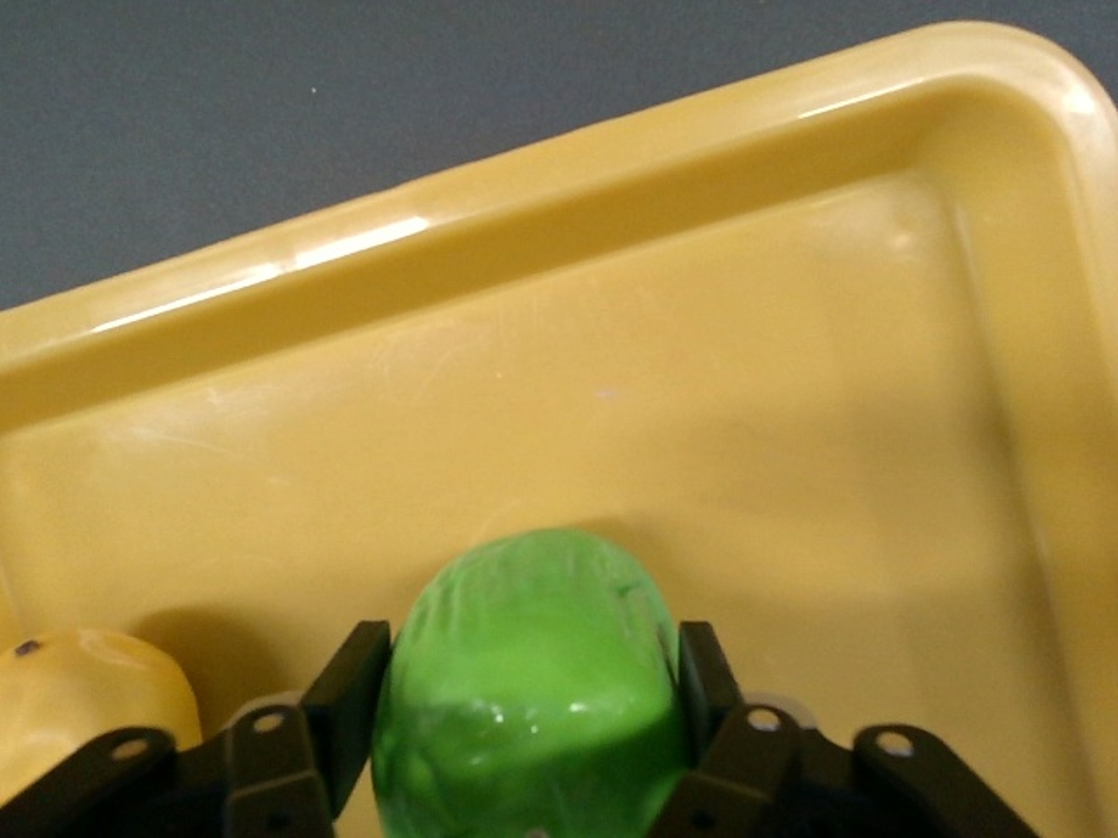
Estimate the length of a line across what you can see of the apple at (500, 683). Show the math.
Physical span ≈ 5.4 cm
Endpoints: (385, 683), (676, 683)
Span in pixels = 676 - 385 = 291 px
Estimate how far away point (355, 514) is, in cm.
19.1
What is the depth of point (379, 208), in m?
0.164
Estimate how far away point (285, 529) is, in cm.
19.4
